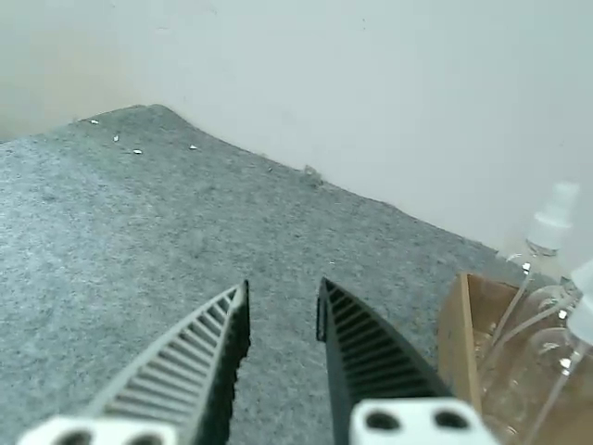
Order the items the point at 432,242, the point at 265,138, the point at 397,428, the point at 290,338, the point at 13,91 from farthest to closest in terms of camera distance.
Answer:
the point at 13,91
the point at 265,138
the point at 432,242
the point at 290,338
the point at 397,428

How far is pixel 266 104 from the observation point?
1.637 ft

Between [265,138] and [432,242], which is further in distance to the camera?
[265,138]

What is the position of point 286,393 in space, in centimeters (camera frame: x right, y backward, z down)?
(-0.4, -23.9, 9.6)

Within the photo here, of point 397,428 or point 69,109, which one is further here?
point 69,109

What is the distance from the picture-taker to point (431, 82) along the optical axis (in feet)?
1.33

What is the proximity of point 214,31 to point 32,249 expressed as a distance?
323 millimetres

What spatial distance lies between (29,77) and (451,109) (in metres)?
0.63

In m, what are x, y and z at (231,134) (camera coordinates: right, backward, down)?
(-0.080, -0.526, -0.113)

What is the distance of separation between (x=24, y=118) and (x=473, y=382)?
29.97 inches

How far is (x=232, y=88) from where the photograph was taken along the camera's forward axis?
51.0 centimetres

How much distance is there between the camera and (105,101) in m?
0.59

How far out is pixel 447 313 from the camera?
29.3cm

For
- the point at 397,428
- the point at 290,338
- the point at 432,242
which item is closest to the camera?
the point at 397,428

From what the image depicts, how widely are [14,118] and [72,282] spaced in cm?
58.1

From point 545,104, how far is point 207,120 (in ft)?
1.22

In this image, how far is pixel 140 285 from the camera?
0.28m

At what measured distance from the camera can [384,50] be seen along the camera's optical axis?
16.23 inches

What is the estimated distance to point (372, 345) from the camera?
0.343 ft

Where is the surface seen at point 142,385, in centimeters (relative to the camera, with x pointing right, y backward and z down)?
(-3.2, -8.7, 3.3)

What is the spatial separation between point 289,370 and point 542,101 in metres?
0.32

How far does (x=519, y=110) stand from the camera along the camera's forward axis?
1.250ft
